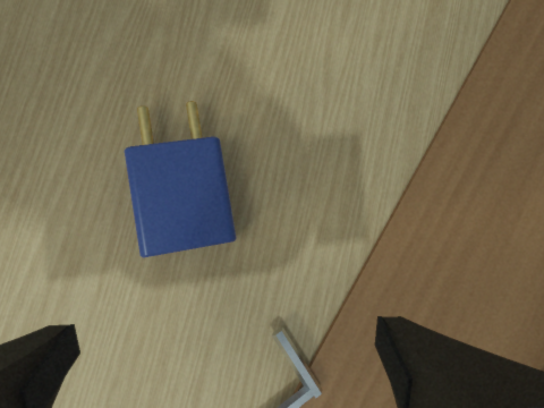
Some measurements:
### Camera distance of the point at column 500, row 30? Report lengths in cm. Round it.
19

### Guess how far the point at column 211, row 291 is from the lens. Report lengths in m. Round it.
0.15

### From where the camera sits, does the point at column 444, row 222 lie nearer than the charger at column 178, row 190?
no

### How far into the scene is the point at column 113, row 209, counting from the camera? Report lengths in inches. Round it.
6

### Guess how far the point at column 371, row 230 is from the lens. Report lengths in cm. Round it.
17

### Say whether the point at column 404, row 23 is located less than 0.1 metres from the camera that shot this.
no

